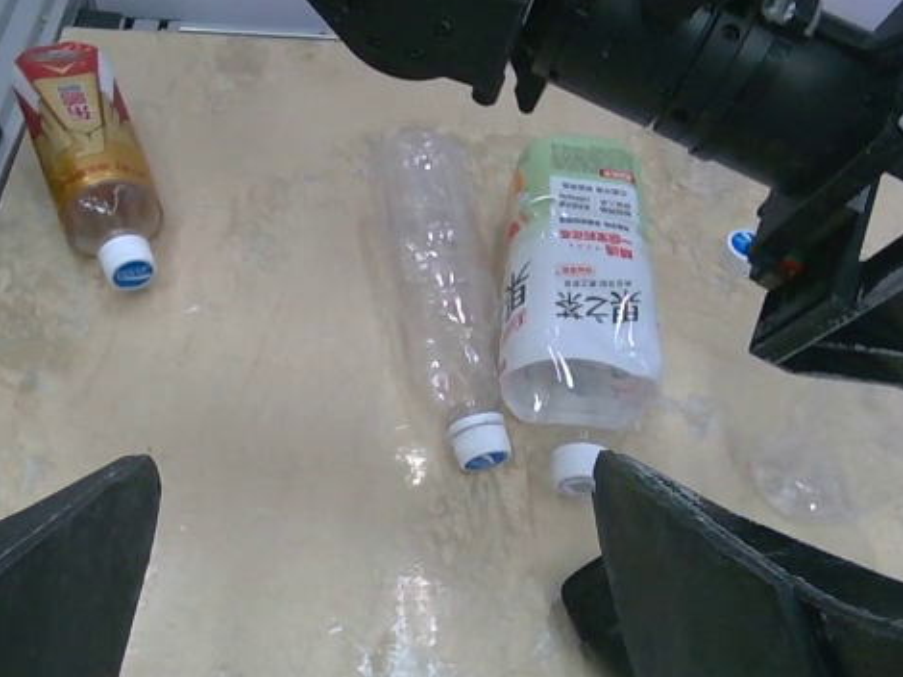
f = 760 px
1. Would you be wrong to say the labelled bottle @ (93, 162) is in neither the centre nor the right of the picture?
no
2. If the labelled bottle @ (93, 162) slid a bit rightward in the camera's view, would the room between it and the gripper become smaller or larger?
smaller
